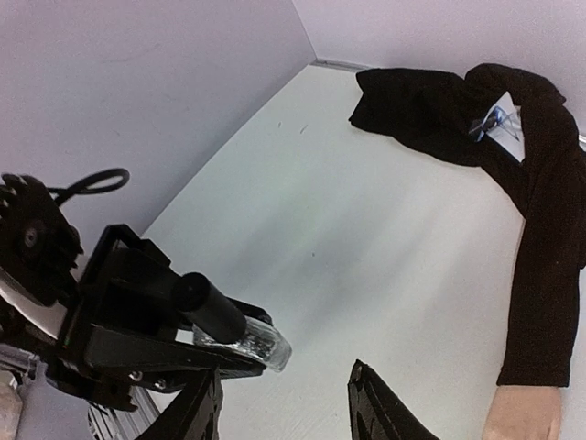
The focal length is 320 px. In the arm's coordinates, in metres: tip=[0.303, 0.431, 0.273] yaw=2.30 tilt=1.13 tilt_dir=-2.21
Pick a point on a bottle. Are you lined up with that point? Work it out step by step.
Bottle: pixel (256, 341)
Where the gripper would land if lowered straight down: (383, 400)
Offset right in the picture ~ -0.021 m
Offset up in the picture ~ 0.019 m
Picture right, in the arm's axes = (cos(yaw), sin(yaw)) = (cos(2.30), sin(2.30)) = (-0.666, 0.746)
Picture up, in the arm's axes = (-sin(yaw), cos(yaw)) = (-0.746, -0.666)
Move = offset right * picture right + offset up * picture up = -0.021 * (-0.666, 0.746) + 0.019 * (-0.746, -0.666) = (0.000, -0.028) m
New position = tip + move = (0.303, 0.431) + (0.000, -0.028) = (0.303, 0.403) m
Distance to move = sqrt(0.000**2 + (-0.028)**2) = 0.028 m
Lined up (within 0.02 m)? 0.028 >= 0.02, so no
